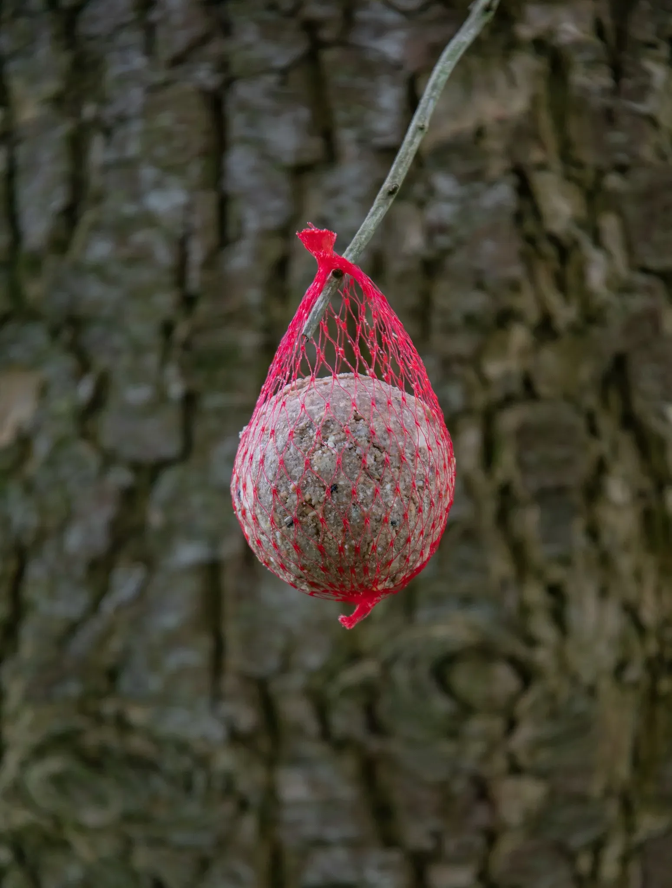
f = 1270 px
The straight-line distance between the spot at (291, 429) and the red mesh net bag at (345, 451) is 18 millimeters.
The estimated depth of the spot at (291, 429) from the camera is 370 millimeters.
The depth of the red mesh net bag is 364 millimeters.
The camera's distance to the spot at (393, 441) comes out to 369 millimeters.
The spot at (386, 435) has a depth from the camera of 368 millimeters.
